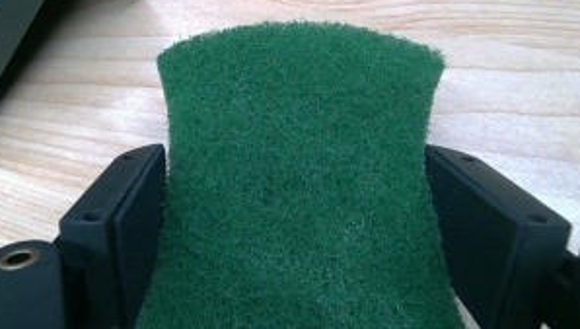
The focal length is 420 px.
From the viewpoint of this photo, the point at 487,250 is 7.5 centimetres away.
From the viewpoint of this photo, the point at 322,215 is 8.3 centimetres away.
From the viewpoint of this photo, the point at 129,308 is 7.0 centimetres away.
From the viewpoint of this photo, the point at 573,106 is 13.4 centimetres away.
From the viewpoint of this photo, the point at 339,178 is 8.5 centimetres away.
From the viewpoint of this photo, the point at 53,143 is 13.2 centimetres away.
